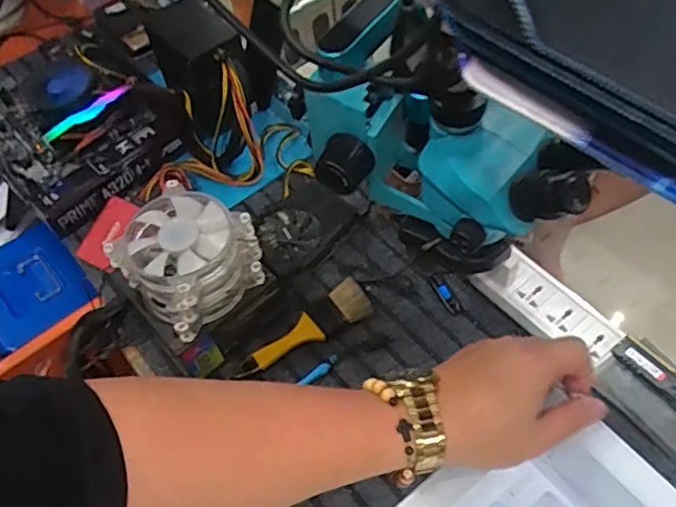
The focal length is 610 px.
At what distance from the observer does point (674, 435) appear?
62.9cm

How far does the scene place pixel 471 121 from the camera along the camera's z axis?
1.805 feet

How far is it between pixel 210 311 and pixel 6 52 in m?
0.760

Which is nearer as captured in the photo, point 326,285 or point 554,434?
point 554,434

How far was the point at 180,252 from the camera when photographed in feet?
2.188

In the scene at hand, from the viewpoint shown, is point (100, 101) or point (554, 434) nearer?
point (554, 434)

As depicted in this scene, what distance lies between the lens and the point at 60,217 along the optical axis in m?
0.879

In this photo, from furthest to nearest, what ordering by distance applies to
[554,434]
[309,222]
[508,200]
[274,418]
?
[309,222] > [508,200] > [554,434] > [274,418]

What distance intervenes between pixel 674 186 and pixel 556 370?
0.234m

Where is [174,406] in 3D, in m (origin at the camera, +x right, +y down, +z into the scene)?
(-0.098, 0.092, 0.368)

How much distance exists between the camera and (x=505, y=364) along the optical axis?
423 millimetres

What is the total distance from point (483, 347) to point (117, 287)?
527mm

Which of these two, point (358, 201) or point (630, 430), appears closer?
point (630, 430)

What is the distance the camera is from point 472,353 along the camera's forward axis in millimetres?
459

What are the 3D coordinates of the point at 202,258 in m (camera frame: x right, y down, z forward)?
(-0.148, 0.006, 0.673)

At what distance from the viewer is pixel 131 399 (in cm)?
36.1

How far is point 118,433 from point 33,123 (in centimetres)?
74.8

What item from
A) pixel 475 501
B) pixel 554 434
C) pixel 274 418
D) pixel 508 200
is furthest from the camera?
pixel 475 501

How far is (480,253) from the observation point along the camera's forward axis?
646 millimetres

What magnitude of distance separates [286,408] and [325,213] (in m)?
0.486

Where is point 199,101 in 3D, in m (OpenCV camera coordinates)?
(-0.220, -0.240, 0.972)

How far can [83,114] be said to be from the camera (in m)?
0.885

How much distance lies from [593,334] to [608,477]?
0.175m
